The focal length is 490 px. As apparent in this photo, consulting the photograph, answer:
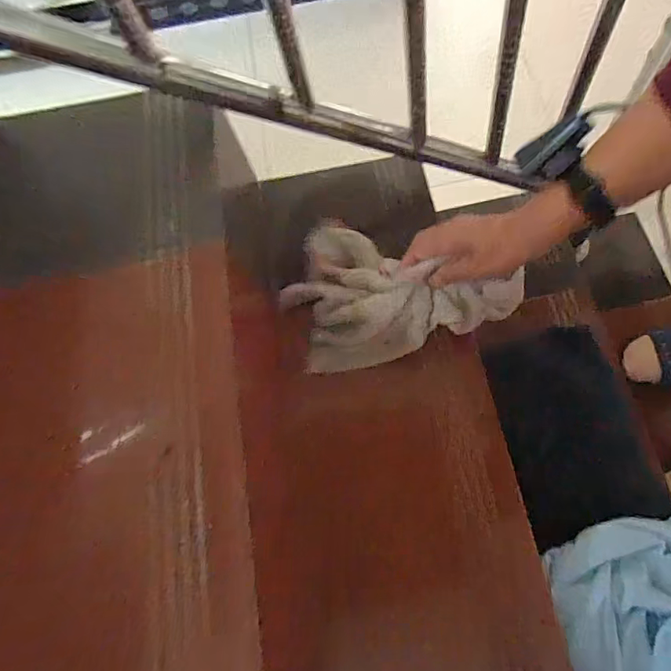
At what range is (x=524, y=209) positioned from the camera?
1.428 feet

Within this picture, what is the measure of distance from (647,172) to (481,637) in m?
0.59

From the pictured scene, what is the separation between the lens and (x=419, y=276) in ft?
1.61

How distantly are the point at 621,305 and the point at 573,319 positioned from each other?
8.8 cm

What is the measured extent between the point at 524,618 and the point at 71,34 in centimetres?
80.2

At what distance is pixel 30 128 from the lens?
543 mm

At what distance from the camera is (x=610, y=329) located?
84.5 centimetres

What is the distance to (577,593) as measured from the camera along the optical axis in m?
0.52

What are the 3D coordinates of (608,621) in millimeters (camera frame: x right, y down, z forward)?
(290, 296, 509)

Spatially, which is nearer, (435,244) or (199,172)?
(435,244)

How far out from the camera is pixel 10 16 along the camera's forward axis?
38.9cm

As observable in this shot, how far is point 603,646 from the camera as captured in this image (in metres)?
0.50

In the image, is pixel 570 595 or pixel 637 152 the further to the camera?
pixel 570 595

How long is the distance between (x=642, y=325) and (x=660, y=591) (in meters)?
0.47

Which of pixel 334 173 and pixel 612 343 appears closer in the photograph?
pixel 334 173

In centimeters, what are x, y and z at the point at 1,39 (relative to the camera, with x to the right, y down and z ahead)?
(-25.8, -23.6, 39.9)

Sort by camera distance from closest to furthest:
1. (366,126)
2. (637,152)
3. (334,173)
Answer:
(637,152) < (366,126) < (334,173)

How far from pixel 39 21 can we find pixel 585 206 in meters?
0.47

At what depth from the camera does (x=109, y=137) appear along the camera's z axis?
22.70 inches

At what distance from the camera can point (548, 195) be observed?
0.41m

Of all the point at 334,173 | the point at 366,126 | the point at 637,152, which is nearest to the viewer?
the point at 637,152

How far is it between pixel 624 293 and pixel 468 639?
61.4cm

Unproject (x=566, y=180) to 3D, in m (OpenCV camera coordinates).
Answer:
(0.205, -0.139, 0.400)
